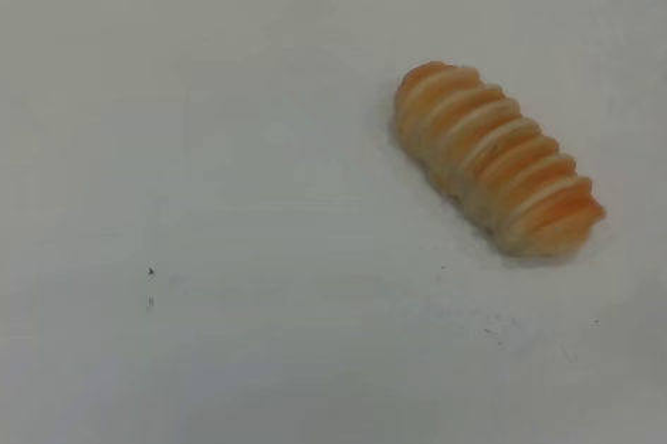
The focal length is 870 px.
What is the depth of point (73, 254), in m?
0.510
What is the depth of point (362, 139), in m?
0.542
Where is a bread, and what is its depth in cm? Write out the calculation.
Position in the image: (486, 155)
Opposite edges: (407, 75), (578, 246)
Size in the image = √((578 − 407)² + (246 − 75)²) = 242 px
Real size ≈ 14.6 cm
Distance from the camera = focal length × real size ÷ size in the image = 870 × 14.6 ÷ 242 = 52.5 cm
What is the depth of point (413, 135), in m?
0.514
